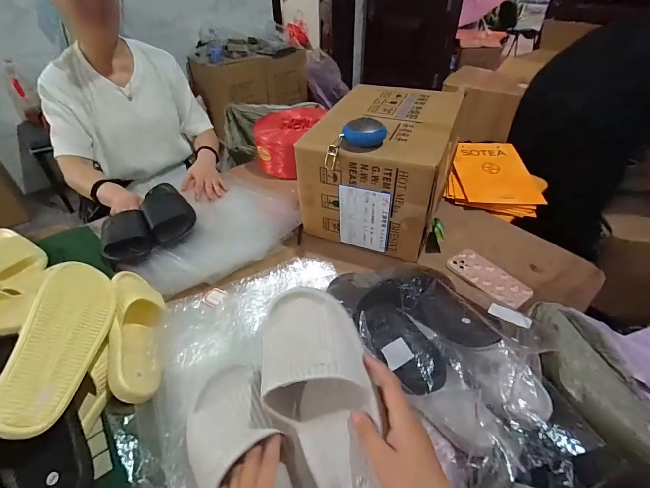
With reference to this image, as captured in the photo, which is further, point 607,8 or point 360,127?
point 607,8

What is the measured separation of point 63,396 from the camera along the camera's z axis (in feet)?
1.42

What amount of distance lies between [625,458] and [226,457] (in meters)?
0.46

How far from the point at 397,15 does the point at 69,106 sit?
2.30 meters

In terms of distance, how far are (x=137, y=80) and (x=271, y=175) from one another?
473 millimetres

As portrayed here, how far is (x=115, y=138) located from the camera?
3.176 feet

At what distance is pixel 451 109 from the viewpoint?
0.74m

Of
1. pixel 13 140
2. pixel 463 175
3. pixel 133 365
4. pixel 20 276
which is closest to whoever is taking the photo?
pixel 133 365

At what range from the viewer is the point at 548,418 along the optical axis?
46.6cm

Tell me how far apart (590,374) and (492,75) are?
5.731 feet

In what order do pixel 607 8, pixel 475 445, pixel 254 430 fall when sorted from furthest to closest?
pixel 607 8
pixel 475 445
pixel 254 430

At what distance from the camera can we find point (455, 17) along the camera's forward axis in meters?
2.26

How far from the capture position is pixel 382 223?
0.69 metres

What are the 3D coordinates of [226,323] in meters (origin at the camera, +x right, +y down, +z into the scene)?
(-0.166, 0.135, 0.560)

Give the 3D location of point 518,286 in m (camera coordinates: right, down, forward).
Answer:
(0.377, 0.084, 0.648)

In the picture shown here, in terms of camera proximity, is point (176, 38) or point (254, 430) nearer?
point (254, 430)

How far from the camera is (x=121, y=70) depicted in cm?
95.5

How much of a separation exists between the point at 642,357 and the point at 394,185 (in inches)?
23.35

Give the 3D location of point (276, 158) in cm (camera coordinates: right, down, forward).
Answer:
(-14.7, -25.7, 99.9)

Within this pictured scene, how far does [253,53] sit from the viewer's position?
82.21 inches

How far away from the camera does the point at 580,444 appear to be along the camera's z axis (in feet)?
1.41

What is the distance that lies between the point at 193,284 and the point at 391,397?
482 millimetres

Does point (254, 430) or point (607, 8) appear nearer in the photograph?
point (254, 430)
